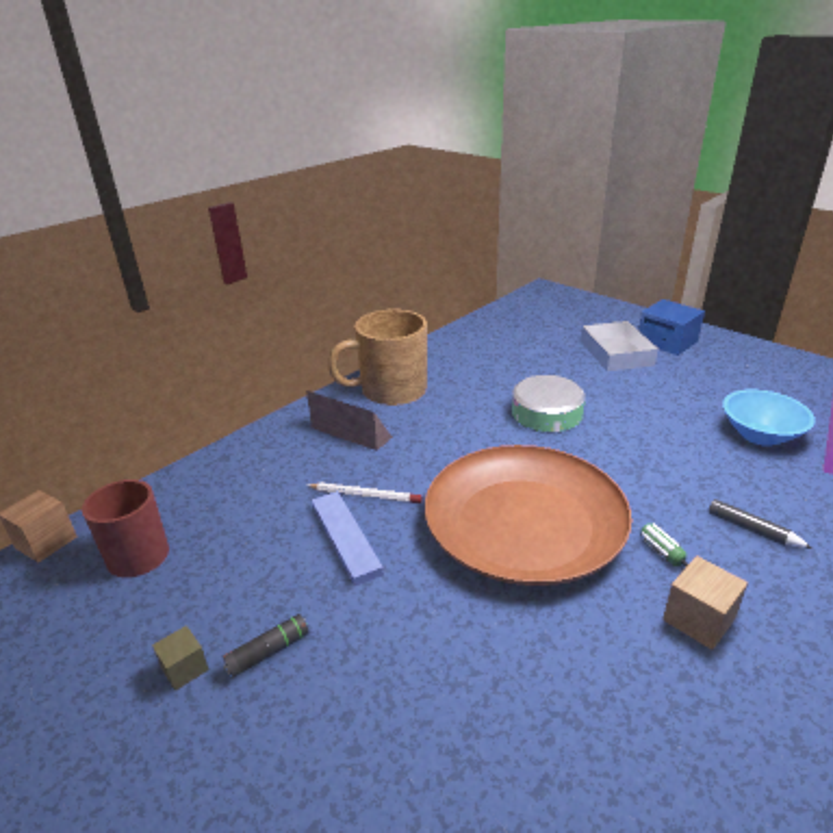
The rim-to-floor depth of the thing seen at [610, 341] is 2.4 cm.
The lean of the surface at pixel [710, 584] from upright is 90°.
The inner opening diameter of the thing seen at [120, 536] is 5.1 cm.
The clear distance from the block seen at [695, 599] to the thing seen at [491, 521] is 5.5 cm.
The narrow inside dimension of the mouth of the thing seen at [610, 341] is 6.7 cm.
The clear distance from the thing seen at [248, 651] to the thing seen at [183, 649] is 1.1 cm.
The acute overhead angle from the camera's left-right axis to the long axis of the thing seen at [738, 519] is 42°.
